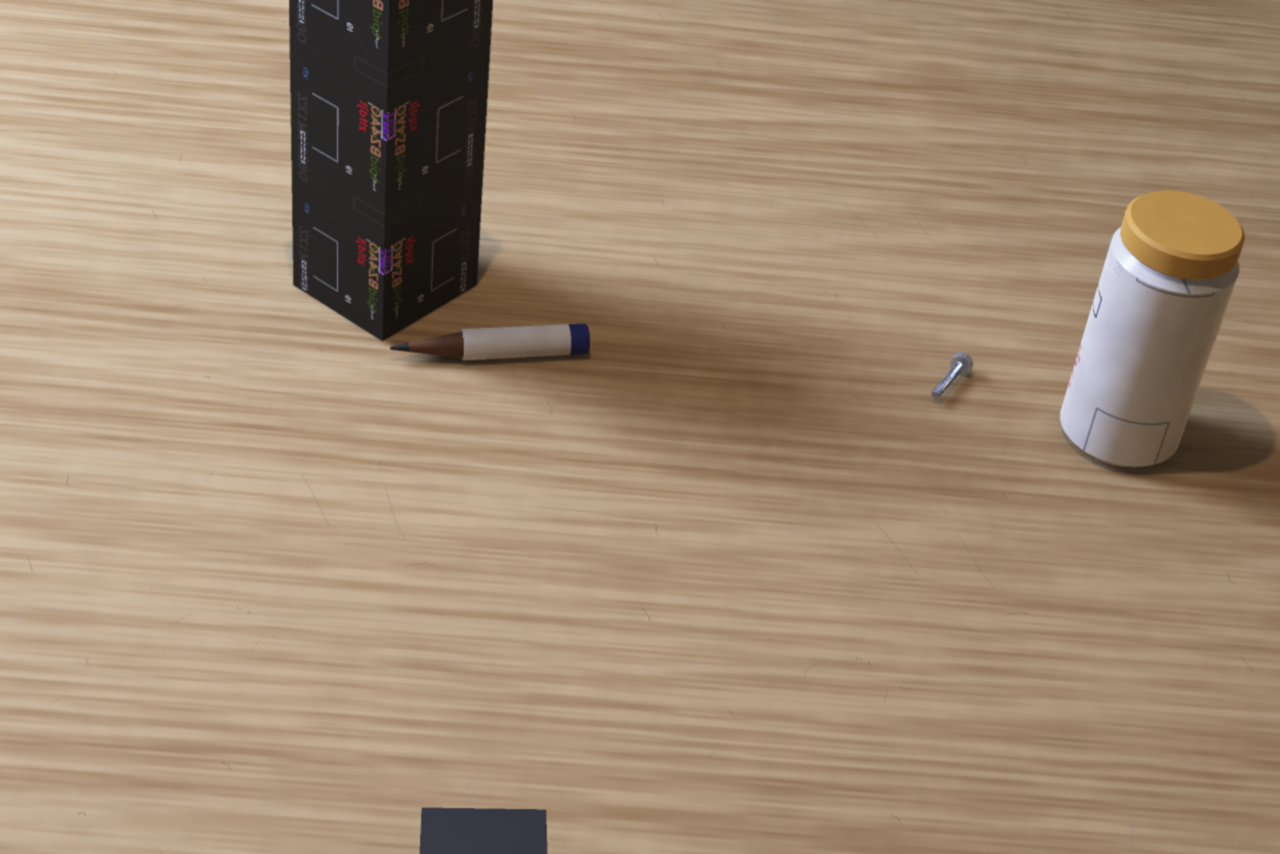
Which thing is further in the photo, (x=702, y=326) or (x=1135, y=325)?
(x=702, y=326)

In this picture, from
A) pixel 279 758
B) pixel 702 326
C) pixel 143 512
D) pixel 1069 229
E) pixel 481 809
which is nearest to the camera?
pixel 481 809

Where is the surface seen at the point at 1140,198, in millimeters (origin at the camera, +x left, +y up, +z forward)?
(-246, 112, 1010)

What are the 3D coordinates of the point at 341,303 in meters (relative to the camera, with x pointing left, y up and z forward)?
(0.159, 0.066, 1.094)

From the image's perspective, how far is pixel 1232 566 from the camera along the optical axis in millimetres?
1016

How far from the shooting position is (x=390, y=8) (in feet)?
3.15

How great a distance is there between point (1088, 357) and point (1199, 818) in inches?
10.07

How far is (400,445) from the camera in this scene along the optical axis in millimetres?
1025

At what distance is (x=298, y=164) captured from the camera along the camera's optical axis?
1.06 m

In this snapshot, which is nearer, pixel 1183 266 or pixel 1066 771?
pixel 1066 771

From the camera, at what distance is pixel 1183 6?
146.8 centimetres

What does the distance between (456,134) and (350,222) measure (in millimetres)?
71

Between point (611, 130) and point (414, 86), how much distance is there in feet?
0.92

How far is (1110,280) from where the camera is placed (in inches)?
39.83

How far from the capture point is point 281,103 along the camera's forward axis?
1.25 m

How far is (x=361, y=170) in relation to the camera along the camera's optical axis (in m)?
1.03

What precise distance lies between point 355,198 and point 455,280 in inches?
3.56
